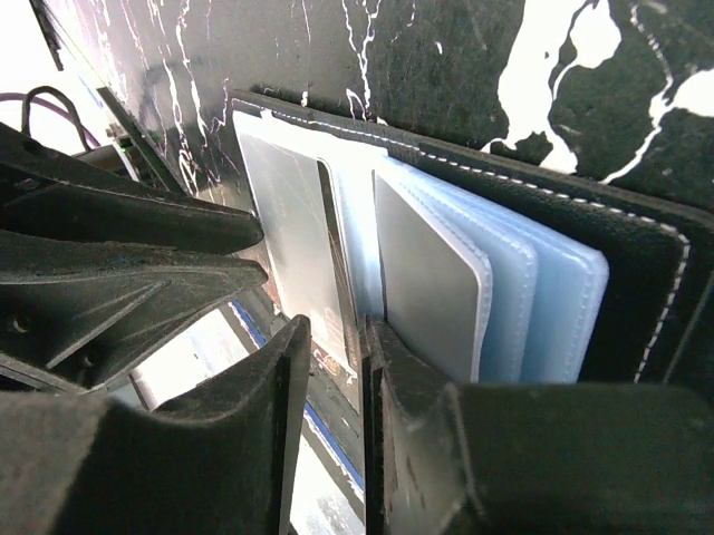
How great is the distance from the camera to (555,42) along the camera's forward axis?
0.069 m

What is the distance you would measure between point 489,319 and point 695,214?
0.127 ft

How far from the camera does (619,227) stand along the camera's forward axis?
0.071 metres

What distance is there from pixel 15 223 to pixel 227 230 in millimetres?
71

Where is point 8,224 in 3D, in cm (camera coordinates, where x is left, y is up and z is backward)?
(12.0, 1.6, -14.9)

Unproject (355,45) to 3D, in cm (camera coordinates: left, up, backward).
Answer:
(0.1, 5.5, -10.6)

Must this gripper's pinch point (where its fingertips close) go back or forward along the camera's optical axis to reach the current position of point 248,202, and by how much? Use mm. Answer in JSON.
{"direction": "forward", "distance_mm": 64}

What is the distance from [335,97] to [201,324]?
478mm

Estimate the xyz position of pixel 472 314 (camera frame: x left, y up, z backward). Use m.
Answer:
(-0.023, -0.009, -0.089)

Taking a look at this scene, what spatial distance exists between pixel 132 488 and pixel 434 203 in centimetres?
7.5

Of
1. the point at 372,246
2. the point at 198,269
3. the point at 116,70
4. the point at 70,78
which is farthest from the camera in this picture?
the point at 70,78

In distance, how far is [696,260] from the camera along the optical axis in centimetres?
6.4

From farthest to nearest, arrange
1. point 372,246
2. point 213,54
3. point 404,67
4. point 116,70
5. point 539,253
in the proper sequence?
point 116,70, point 213,54, point 372,246, point 404,67, point 539,253

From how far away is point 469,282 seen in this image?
87 millimetres

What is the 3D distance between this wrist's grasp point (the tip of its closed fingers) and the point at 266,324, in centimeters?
15.4

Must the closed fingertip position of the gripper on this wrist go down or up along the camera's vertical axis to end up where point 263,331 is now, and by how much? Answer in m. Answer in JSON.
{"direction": "down", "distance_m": 0.025}

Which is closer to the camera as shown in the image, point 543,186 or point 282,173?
point 543,186

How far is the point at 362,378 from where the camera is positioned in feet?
0.523

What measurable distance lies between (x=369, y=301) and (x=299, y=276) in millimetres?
44

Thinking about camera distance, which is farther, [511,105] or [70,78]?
[70,78]

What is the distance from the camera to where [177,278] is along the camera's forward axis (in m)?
0.151

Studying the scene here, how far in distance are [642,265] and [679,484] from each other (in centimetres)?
4.9

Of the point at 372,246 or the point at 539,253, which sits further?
the point at 372,246

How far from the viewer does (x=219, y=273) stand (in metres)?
0.156

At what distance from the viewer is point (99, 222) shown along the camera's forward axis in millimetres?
157

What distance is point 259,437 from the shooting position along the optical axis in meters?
0.070

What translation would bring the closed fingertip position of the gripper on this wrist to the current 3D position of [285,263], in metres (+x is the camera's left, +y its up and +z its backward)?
(0.021, 0.020, -0.029)
